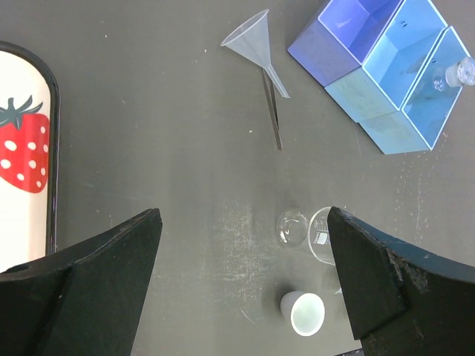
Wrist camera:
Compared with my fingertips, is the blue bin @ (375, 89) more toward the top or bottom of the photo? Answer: Top
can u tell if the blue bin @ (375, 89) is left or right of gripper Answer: Right
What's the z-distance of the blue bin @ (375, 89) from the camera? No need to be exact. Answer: 342 mm
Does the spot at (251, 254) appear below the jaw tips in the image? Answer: Yes
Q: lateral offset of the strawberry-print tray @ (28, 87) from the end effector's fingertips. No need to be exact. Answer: Left by 194 mm
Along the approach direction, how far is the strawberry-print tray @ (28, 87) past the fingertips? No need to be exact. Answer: 146 mm
